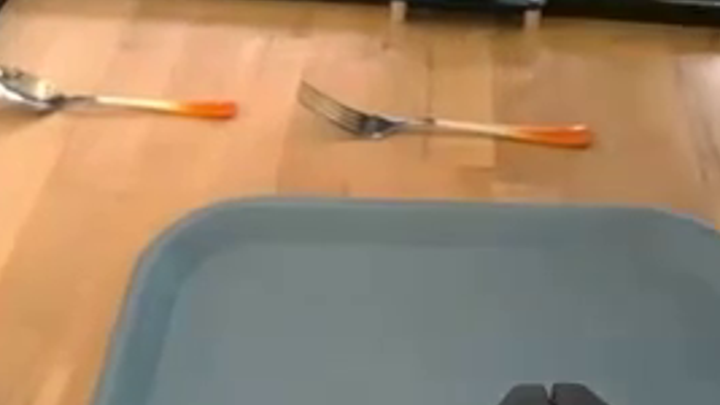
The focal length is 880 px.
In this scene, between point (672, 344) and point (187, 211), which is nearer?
point (672, 344)

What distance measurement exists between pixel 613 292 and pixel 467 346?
9.8 centimetres

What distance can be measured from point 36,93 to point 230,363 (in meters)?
0.282

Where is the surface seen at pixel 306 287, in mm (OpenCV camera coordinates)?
(-30, 50, 516)

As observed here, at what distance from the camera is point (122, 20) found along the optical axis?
735mm

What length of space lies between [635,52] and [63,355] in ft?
1.587

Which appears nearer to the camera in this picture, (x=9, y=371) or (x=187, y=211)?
(x=9, y=371)

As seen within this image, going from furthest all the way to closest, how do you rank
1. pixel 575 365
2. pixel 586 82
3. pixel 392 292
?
1. pixel 586 82
2. pixel 392 292
3. pixel 575 365

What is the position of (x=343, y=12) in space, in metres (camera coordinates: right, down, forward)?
(-0.011, -0.156, 0.744)

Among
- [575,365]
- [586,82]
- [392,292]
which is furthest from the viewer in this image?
[586,82]

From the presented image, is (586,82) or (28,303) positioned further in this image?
(586,82)

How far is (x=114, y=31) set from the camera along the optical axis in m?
0.723

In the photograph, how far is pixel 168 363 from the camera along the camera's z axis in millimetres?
479

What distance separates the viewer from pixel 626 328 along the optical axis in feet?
1.597

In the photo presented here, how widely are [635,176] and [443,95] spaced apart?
156 millimetres

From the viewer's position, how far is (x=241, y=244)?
0.541 m

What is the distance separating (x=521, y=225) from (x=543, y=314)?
63mm

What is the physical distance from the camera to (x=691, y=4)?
721 millimetres

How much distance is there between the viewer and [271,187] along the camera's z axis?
0.586 meters

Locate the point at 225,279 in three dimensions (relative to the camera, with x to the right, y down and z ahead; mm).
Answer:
(-77, 46, 522)

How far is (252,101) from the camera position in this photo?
2.155ft

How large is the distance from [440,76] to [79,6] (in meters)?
0.302

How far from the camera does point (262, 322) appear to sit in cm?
49.9
